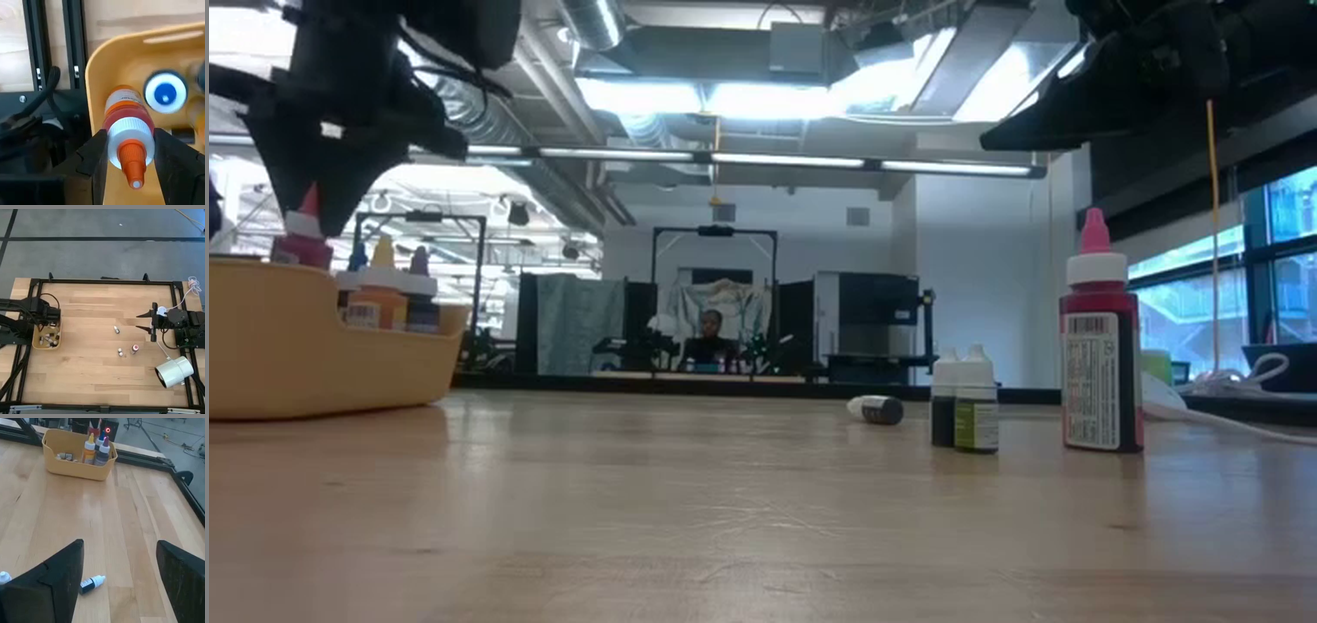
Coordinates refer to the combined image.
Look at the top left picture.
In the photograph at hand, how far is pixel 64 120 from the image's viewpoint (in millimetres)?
224

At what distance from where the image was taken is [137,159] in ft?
0.287

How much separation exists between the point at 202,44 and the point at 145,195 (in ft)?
0.620

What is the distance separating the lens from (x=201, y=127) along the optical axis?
13.7 cm

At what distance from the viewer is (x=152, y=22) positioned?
204 mm

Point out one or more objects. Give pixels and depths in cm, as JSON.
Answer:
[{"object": "orange-capped food coloring bottle", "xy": [127, 134], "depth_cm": 9.8}]

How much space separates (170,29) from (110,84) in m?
0.088

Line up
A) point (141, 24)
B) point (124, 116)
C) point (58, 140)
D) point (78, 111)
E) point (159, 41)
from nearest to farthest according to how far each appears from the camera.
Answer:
point (124, 116), point (159, 41), point (58, 140), point (141, 24), point (78, 111)

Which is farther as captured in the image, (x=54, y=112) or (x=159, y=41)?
(x=54, y=112)

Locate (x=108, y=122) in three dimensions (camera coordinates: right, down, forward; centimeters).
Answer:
(0.4, 1.2, 11.4)

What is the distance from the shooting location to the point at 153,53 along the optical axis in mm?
204

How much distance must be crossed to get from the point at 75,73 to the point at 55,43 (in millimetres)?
57

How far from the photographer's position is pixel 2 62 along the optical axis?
0.280 metres

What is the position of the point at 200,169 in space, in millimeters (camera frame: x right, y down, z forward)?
(32, 22, 59)

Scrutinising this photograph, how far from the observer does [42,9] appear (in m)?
0.238

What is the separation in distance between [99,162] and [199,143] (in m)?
0.184

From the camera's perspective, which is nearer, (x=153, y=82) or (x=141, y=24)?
(x=153, y=82)

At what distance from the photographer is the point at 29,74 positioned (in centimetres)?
26.9
